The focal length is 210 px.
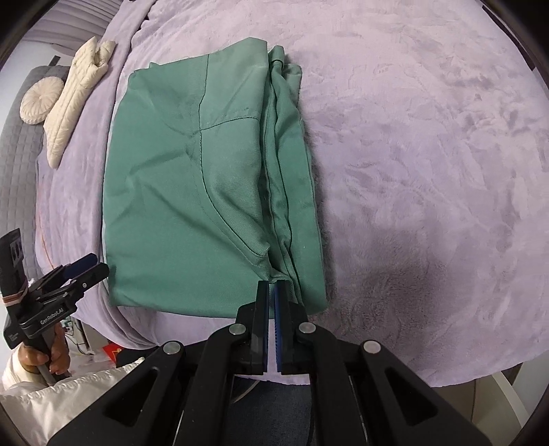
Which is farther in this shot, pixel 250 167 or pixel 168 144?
pixel 168 144

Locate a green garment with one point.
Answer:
[192, 185]

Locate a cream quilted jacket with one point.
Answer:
(76,100)

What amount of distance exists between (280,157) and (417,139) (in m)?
0.100

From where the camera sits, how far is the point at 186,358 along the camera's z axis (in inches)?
2.53

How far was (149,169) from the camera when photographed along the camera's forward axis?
15.9 cm

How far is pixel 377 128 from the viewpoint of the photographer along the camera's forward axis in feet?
0.405

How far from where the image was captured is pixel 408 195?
11.5 cm

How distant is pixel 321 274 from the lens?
0.406ft

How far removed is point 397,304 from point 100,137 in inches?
20.62

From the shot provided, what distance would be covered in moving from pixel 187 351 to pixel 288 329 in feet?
0.134

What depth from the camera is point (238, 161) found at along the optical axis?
120mm

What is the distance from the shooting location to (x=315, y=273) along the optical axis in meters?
0.124

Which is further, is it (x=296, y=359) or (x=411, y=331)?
(x=411, y=331)

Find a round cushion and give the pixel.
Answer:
(38, 103)

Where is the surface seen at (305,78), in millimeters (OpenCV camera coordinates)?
(32, -135, 146)

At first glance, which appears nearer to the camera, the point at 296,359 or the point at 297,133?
the point at 296,359

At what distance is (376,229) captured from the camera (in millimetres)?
124

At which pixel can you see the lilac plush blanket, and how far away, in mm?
[429, 172], 108 mm

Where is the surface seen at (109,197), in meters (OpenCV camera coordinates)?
(-0.172, -0.039, 0.177)

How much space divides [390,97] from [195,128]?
155 mm
